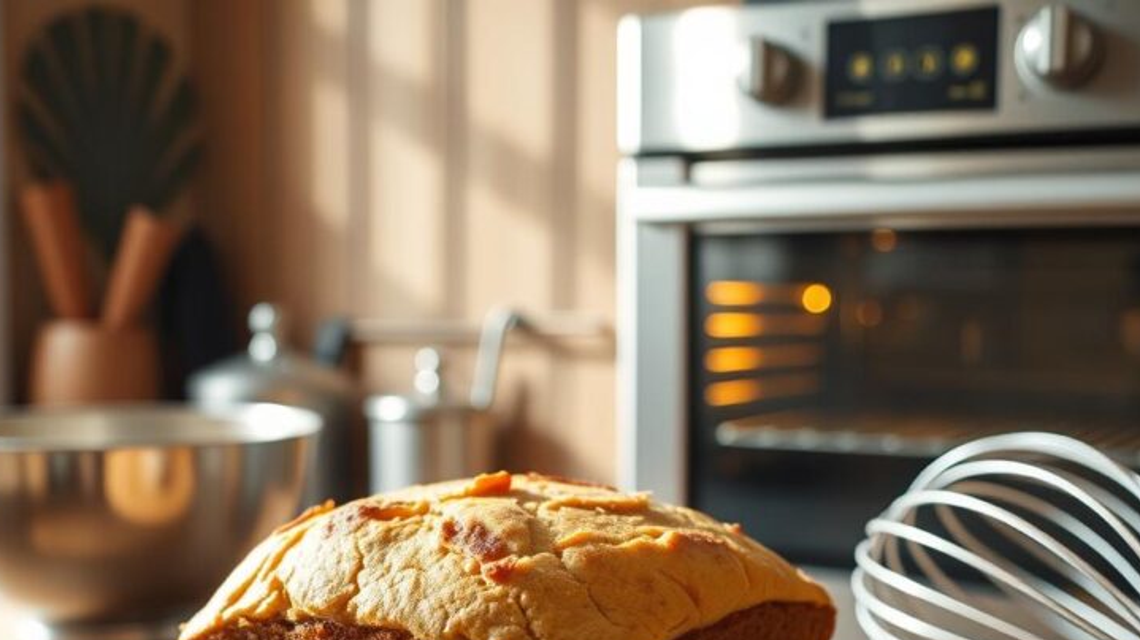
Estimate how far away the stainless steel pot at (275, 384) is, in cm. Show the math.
Opposite edges: (217, 362), (361, 491)
Physical size ≈ 23.5 cm
Size in pixels = √((361 - 217)² + (491 - 362)²) = 193 px
Focal length ≈ 1490 px
Depth = focal length · physical size / size in pixels = 1490 · 23.5 / 193 = 181.4 cm
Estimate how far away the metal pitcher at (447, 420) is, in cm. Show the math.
Opposite edges: (521, 313), (370, 492)
Physical size ≈ 26.4 cm
Size in pixels = √((521 - 370)² + (492 - 313)²) = 234 px
Depth = focal length · physical size / size in pixels = 1490 · 26.4 / 234 = 168.1 cm
